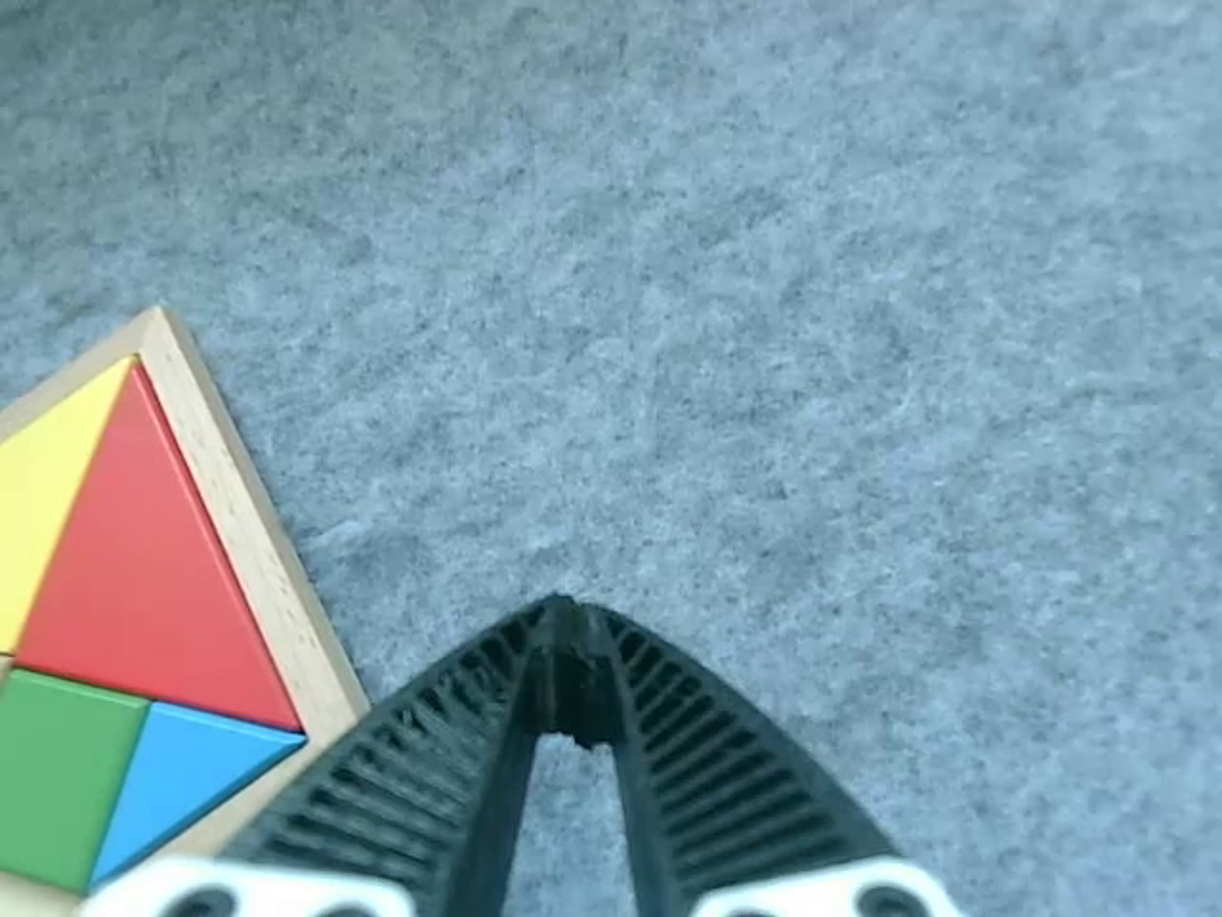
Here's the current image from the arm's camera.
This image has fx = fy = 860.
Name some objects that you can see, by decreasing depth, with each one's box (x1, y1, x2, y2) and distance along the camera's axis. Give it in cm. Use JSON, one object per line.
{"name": "yellow triangle block", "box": [0, 357, 134, 655], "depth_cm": 19.1}
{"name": "red triangle block", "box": [17, 365, 300, 732], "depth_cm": 17.4}
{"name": "wooden puzzle tray", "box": [0, 309, 369, 917], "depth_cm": 16.7}
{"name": "green block", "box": [0, 669, 149, 892], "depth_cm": 16.5}
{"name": "blue triangle block", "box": [90, 701, 304, 888], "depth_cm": 15.9}

